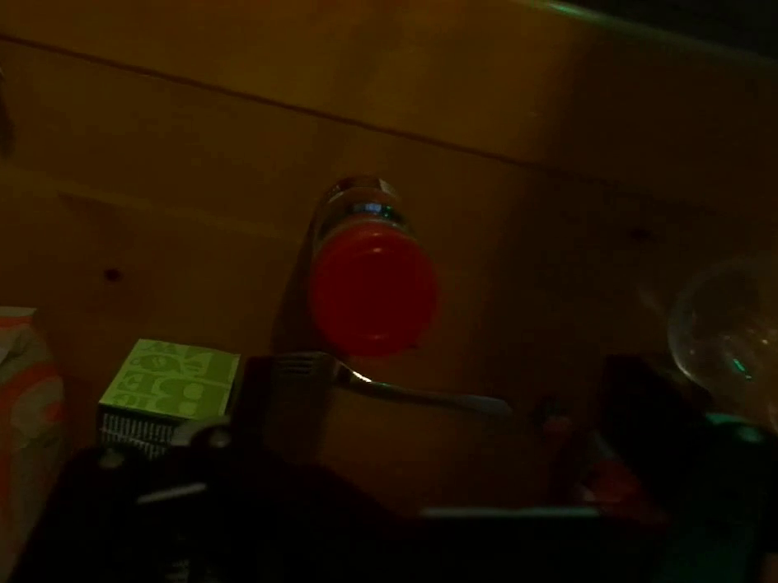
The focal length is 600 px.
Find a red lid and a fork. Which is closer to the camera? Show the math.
Red lid: pixel (372, 281), depth: about 23.3 cm
Fork: pixel (299, 365), depth: about 40.8 cm
Comparison: 23.3 < 40.8
Closer: red lid
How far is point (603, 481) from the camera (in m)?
0.432
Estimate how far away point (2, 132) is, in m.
0.352
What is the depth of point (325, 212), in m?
0.318
